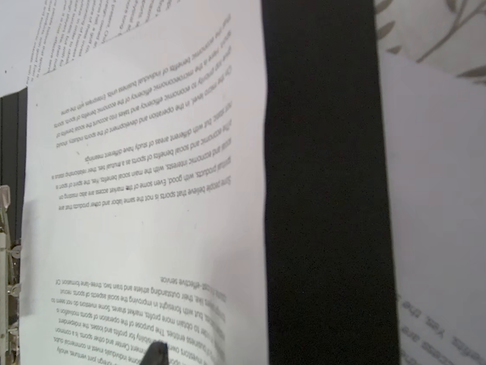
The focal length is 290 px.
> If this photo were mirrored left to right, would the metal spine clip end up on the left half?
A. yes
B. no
B.
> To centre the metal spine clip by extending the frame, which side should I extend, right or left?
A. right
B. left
B.
